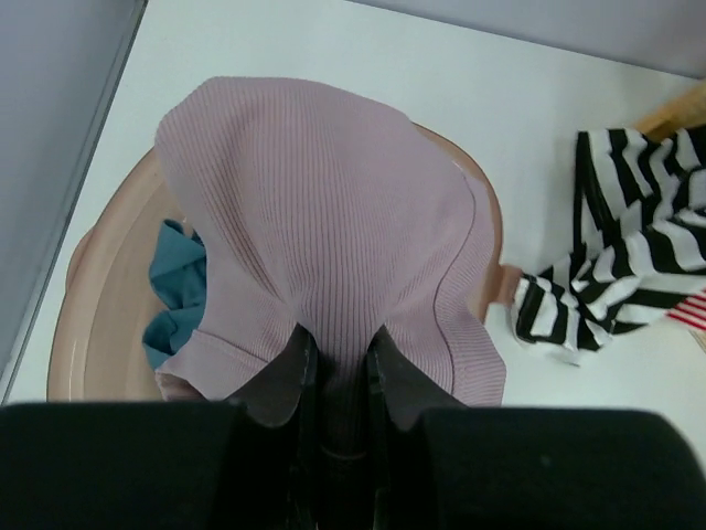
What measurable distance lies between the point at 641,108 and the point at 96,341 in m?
0.673

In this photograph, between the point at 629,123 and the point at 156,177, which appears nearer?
the point at 156,177

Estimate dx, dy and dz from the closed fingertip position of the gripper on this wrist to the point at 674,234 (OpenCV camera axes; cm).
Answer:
(24.5, -4.6, 17.4)

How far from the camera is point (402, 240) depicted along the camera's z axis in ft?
0.463

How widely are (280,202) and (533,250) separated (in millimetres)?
433

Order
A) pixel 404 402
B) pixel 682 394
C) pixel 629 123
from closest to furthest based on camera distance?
pixel 404 402 < pixel 682 394 < pixel 629 123

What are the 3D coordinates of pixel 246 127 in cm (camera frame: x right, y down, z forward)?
(-3.6, -4.7, 14.4)

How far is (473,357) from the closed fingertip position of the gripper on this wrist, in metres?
0.047

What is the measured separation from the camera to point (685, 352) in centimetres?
48.8

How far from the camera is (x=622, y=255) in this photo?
374mm

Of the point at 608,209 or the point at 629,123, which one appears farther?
the point at 629,123

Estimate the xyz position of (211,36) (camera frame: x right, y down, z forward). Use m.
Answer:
(-0.180, -0.291, 0.535)

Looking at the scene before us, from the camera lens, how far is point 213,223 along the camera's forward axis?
0.479ft

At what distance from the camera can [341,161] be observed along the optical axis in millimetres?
141

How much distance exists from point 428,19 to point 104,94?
422 mm

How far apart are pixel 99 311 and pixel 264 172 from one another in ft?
1.017

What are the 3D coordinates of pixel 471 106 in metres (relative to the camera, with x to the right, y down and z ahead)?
(0.146, -0.202, 0.533)

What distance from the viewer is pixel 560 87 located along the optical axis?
0.544m

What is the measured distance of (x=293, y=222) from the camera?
5.33 inches

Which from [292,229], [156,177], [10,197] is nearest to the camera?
[292,229]

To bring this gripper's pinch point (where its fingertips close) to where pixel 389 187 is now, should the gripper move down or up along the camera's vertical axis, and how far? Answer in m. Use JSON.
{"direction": "up", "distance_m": 0.047}

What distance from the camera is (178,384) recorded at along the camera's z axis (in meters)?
0.167

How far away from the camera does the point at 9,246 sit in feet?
1.458

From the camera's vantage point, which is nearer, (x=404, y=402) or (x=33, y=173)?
(x=404, y=402)

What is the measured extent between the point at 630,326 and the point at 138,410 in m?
0.540

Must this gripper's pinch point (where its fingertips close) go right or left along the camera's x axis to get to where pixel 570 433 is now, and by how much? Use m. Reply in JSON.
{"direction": "right", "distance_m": 0.018}

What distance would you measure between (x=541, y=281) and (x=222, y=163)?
0.401 metres
